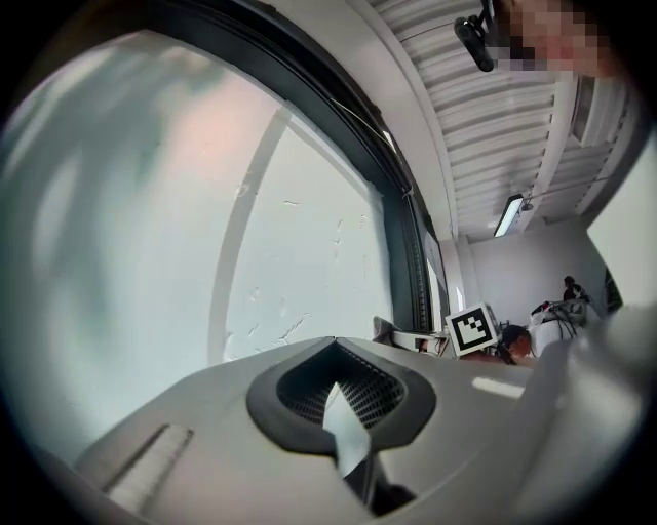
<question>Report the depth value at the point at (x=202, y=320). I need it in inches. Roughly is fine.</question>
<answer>Close to 4 inches.</answer>
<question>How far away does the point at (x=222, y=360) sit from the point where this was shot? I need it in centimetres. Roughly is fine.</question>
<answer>10 centimetres.</answer>
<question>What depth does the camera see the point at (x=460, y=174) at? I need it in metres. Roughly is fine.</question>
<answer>The point at (x=460, y=174) sits about 1.42 metres away.</answer>
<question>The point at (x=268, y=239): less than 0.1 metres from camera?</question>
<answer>No.</answer>
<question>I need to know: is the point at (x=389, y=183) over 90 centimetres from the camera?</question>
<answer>No.</answer>
